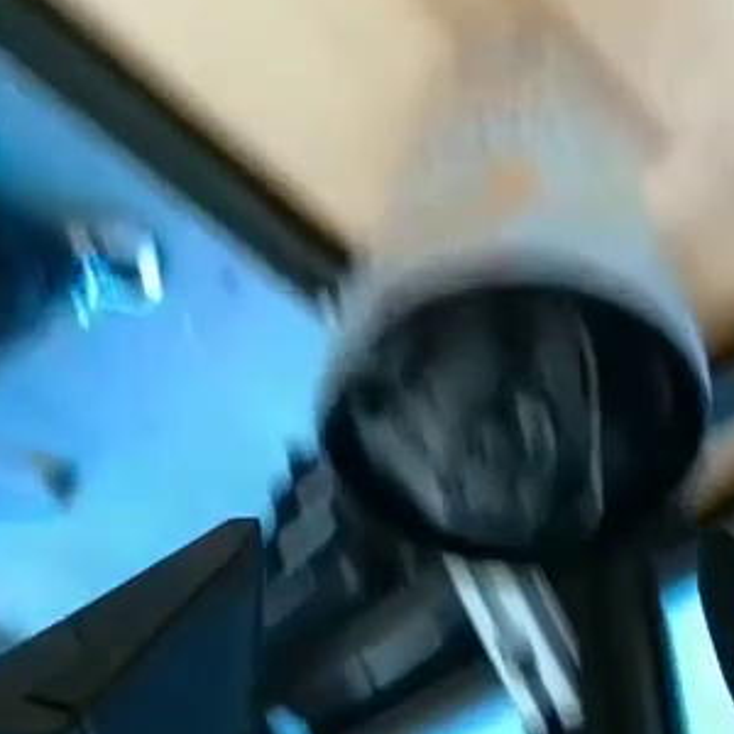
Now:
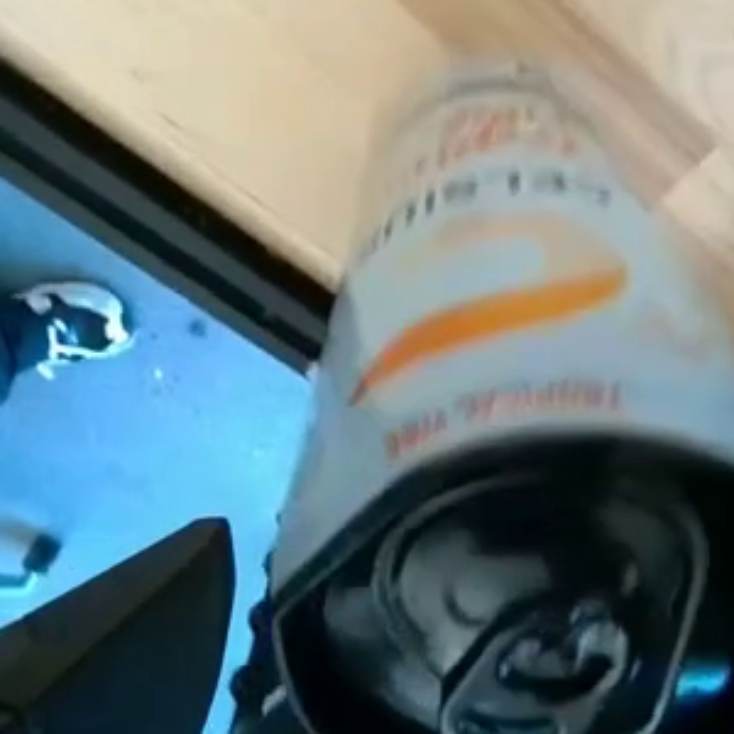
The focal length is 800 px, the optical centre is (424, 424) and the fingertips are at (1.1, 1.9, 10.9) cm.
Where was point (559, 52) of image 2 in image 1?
[554, 43]
